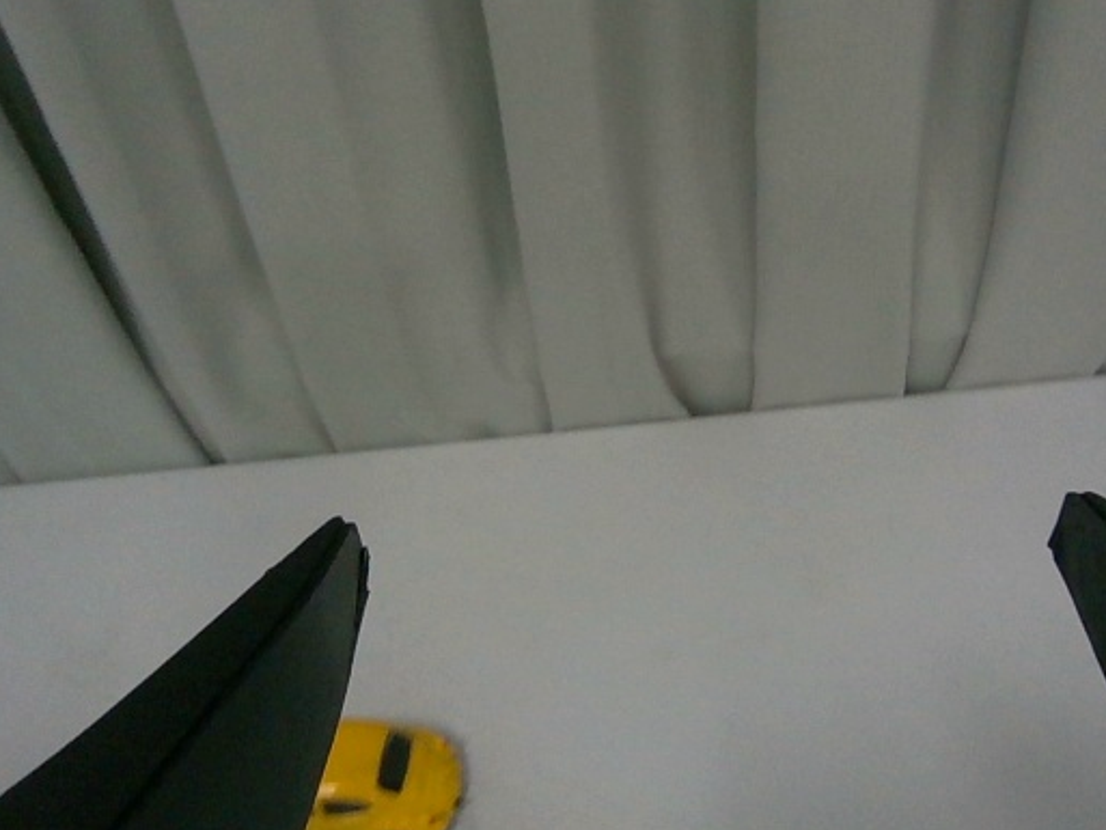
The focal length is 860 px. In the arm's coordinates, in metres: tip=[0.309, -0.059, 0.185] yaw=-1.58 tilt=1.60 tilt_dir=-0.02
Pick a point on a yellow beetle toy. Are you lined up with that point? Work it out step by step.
Yellow beetle toy: at (389, 781)
Where the gripper would land, going straight down: below the picture
Offset right in the picture: about -0.119 m
Offset up in the picture: about 0.134 m
Picture right, in the arm's axes = (cos(yaw), sin(yaw)) = (cos(-1.58), sin(-1.58)) = (-0.009, -1.000)
Picture up, in the arm's axes = (-sin(yaw), cos(yaw)) = (1.000, -0.009)
Move = offset right * picture right + offset up * picture up = -0.119 * (-0.009, -1.000) + 0.134 * (1.000, -0.009) = (0.135, 0.118) m
Goal = tip + move = (0.309, -0.059) + (0.135, 0.118) = (0.444, 0.059) m
Distance to move = sqrt(0.135^2 + 0.118^2) = 0.179 m
Lined up (within 0.02 m)? 0.179 >= 0.02, so no
